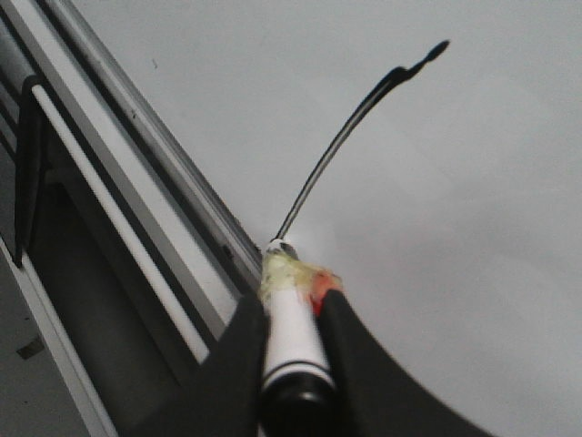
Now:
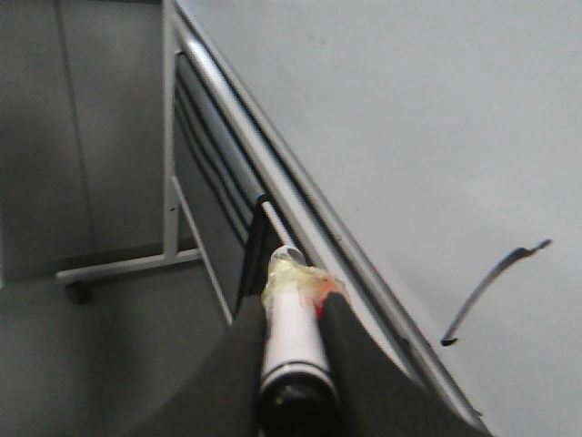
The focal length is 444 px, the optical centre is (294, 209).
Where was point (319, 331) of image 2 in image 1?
on the gripper
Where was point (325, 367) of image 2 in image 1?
on the gripper
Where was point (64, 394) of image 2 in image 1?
out of view
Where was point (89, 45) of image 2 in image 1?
out of view
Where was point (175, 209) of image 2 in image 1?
out of view
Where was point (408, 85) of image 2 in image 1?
out of view
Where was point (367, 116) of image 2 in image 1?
out of view
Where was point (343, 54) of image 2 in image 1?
out of view
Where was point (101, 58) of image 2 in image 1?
out of view
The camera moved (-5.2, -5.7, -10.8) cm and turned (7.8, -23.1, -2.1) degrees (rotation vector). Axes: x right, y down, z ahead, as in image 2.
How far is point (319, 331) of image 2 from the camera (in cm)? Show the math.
In image 1: it moves with the camera, so can't triangulate
Estimated depth ≈ 10.1 cm
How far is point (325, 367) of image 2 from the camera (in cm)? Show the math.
In image 1: it moves with the camera, so can't triangulate
Estimated depth ≈ 8.5 cm
